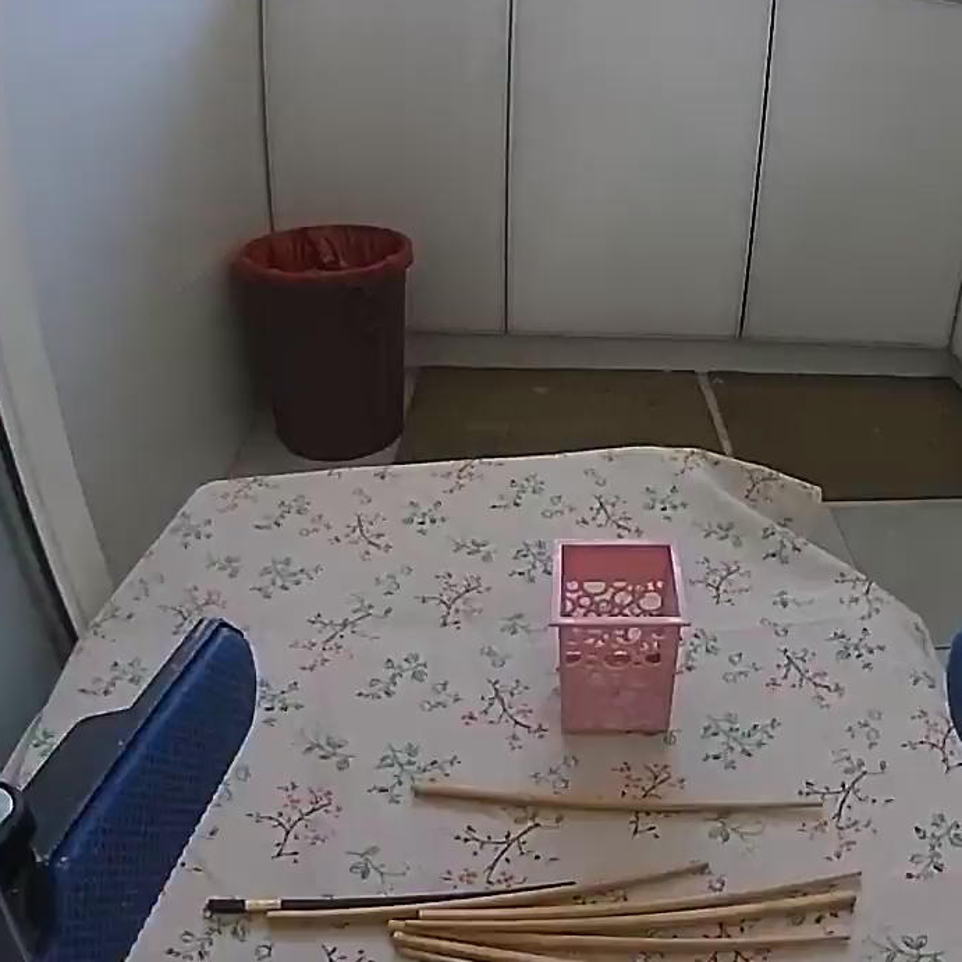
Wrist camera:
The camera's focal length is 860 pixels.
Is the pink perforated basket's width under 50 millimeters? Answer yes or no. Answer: no
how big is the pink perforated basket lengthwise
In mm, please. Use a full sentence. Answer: In the real world, the longest dimension of the pink perforated basket is about 119 millimeters.
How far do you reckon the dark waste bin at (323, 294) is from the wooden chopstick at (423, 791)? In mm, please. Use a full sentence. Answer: The estimated distance from the wooden chopstick at (423, 791) to the dark waste bin at (323, 294) is 789 millimeters.
